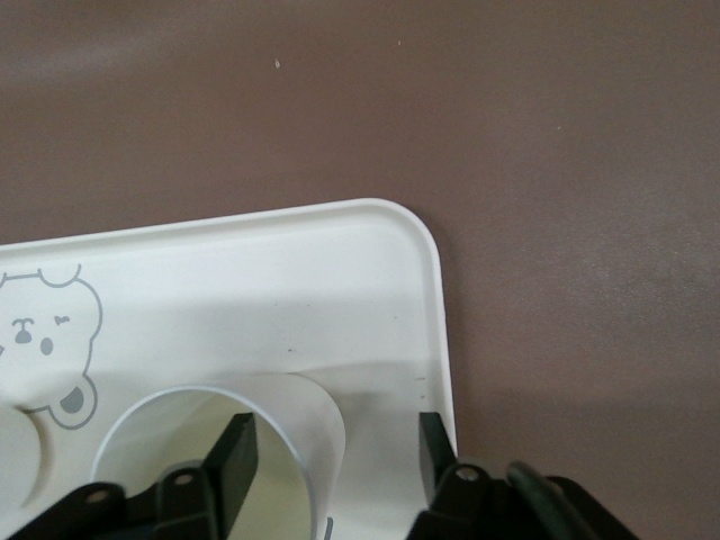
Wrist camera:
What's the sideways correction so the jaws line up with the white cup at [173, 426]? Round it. 6 cm to the left.
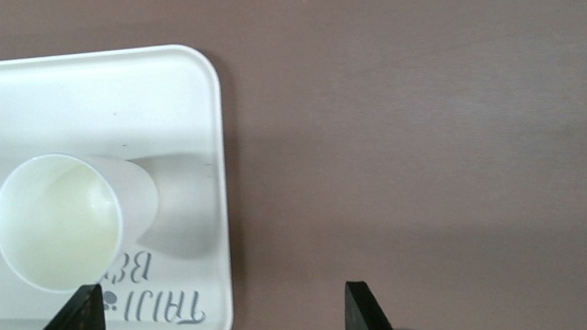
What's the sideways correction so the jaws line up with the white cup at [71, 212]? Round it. 12 cm to the left.
